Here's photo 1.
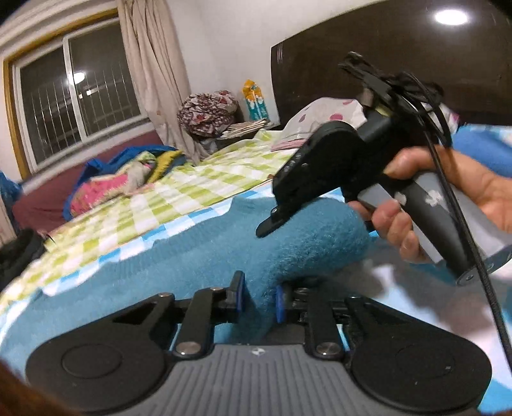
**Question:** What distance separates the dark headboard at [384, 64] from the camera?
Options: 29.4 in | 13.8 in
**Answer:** 29.4 in

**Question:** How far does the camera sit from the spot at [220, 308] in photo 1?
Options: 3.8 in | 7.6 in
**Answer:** 3.8 in

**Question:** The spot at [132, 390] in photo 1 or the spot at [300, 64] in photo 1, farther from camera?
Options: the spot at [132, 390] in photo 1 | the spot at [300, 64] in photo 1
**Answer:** the spot at [300, 64] in photo 1

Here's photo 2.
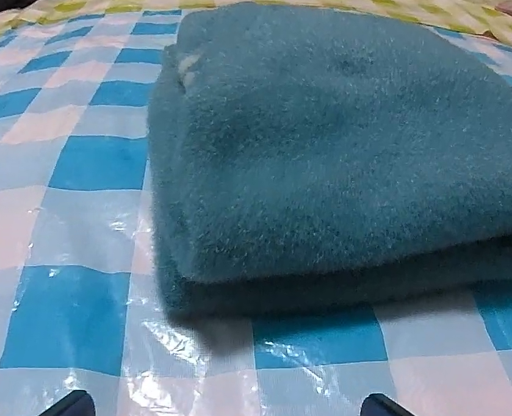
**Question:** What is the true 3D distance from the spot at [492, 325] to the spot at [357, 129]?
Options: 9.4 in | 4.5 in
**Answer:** 4.5 in

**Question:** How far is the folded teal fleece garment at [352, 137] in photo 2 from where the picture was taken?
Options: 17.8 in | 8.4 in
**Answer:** 8.4 in

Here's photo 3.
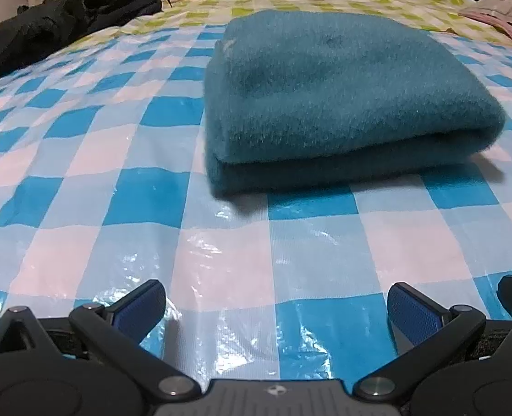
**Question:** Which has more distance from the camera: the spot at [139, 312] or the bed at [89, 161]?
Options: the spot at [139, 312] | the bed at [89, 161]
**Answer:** the bed at [89, 161]

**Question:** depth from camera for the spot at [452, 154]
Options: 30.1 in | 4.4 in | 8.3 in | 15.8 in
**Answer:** 8.3 in

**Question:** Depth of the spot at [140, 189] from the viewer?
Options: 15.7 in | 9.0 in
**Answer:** 9.0 in

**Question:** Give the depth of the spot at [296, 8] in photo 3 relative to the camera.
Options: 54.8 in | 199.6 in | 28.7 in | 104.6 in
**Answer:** 28.7 in

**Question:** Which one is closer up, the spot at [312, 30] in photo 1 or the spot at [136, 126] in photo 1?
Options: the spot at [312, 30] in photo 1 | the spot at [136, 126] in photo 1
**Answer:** the spot at [312, 30] in photo 1

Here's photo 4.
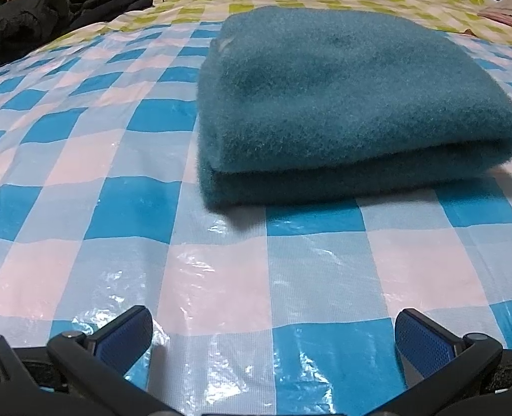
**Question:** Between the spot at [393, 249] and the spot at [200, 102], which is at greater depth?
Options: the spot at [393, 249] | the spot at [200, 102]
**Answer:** the spot at [200, 102]

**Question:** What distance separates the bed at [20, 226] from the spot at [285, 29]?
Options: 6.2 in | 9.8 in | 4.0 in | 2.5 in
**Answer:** 9.8 in

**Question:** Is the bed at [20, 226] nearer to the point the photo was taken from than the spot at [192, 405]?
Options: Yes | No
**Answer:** No

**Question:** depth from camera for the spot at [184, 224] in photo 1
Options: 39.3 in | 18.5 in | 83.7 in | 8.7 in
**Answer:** 18.5 in

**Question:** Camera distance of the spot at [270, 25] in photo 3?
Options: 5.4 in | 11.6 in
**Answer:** 11.6 in

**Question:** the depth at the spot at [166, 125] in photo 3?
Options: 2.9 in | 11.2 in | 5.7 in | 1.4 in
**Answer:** 11.2 in

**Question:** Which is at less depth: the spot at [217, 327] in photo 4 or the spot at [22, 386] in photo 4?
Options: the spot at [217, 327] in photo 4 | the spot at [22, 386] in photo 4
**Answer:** the spot at [22, 386] in photo 4

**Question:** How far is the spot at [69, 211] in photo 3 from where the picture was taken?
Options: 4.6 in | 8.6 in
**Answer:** 8.6 in

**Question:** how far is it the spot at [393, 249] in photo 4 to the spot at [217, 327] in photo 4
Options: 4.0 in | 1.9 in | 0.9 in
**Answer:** 4.0 in

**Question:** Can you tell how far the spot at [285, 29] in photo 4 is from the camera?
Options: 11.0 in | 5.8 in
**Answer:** 11.0 in

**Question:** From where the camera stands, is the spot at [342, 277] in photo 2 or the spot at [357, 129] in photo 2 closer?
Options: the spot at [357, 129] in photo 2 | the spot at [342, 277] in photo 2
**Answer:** the spot at [342, 277] in photo 2

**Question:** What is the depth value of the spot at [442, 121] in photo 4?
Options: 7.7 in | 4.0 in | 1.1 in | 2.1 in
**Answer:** 7.7 in

